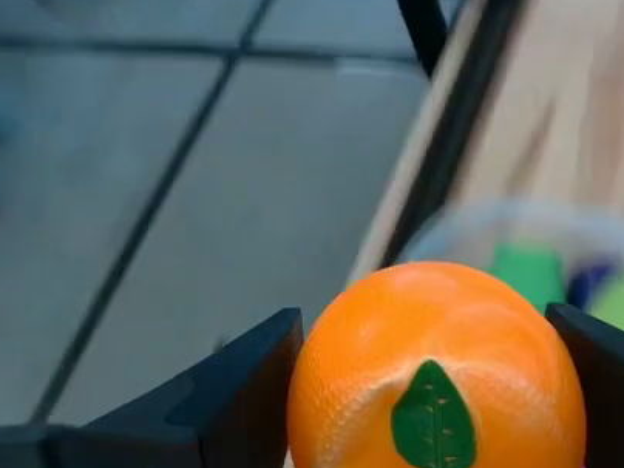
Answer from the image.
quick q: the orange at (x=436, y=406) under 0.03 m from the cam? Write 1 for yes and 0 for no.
0
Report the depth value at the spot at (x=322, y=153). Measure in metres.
It's about 1.519 m away.
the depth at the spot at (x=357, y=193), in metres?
The depth is 1.393 m.
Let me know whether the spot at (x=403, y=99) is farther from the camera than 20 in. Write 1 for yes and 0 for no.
1
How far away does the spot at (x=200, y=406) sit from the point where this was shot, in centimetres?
Its depth is about 6.6 cm.
